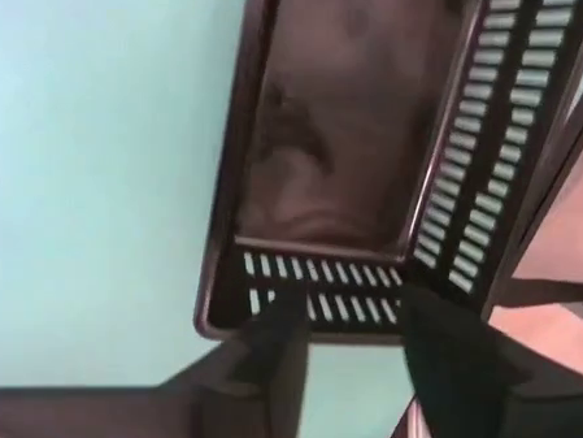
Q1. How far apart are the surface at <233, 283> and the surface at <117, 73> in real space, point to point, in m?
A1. 0.086 m.

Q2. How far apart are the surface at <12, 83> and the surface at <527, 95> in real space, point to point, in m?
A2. 0.177 m.

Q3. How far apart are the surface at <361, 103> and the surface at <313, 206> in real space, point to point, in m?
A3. 0.048 m.

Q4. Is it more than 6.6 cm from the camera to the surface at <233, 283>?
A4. Yep.

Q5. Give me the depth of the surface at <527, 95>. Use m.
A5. 0.143 m.

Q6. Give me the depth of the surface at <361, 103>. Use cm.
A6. 17.4 cm.

